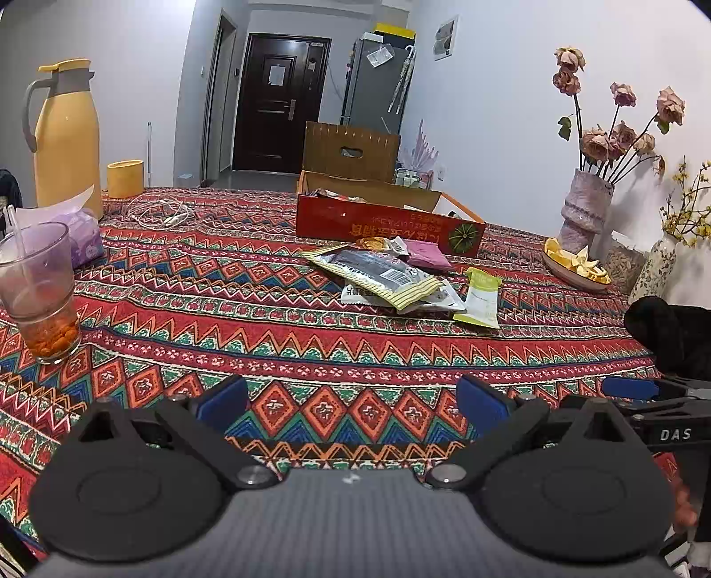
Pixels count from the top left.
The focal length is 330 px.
- What depth would a depth sensor at the camera report for the surface at x=488, y=34 in cm?
- Approx. 130.3 centimeters.
- Camera distance of the surface at x=397, y=485 in cm?
- Approx. 5.6 centimeters.
- Could you tell me how far apart the surface at x=397, y=485 and the surface at x=408, y=267 really are in cm?
- Approx. 35.2 centimeters.
- Tell me the distance between the surface at x=533, y=275 and the surface at x=488, y=34. Measure in cm.
- Approx. 164.7 centimeters.
- I wonder if the surface at x=131, y=210 is further away from the camera than the surface at x=408, y=267.
- Yes.
- Is the surface at x=327, y=264 less than 20 centimeters out from the lens?
- No.
- What is the Euclidean distance between the surface at x=130, y=231 and the surface at x=131, y=210 in cm?
- Approx. 12.4 centimeters.
